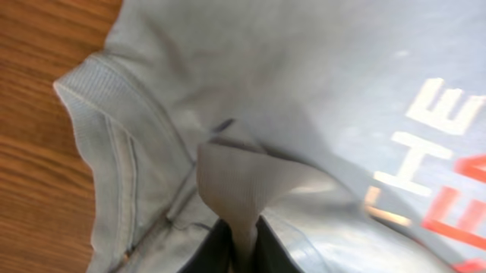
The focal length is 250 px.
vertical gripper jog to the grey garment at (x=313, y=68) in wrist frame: Up by 1.9 inches.
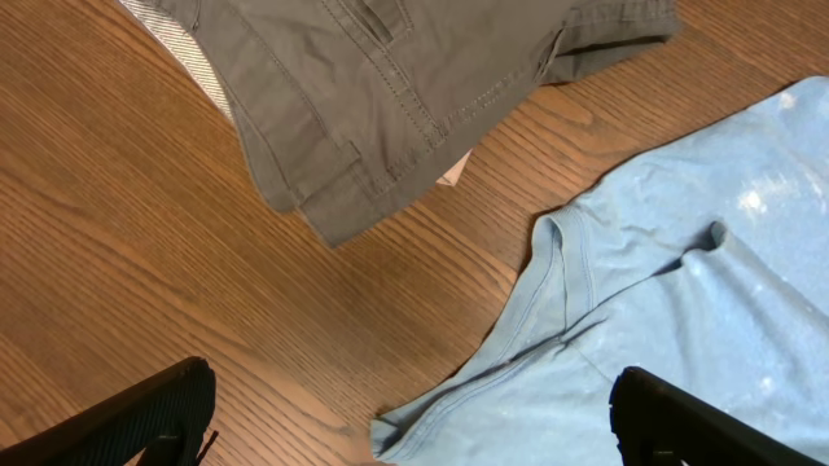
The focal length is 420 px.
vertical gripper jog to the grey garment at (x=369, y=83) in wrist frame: Up by 1.7 inches.
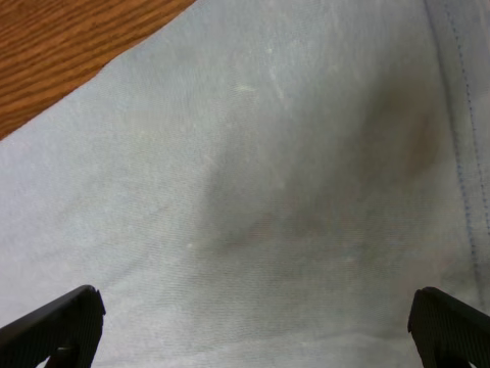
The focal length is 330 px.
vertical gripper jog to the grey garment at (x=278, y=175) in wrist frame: Up by 0.5 inches.
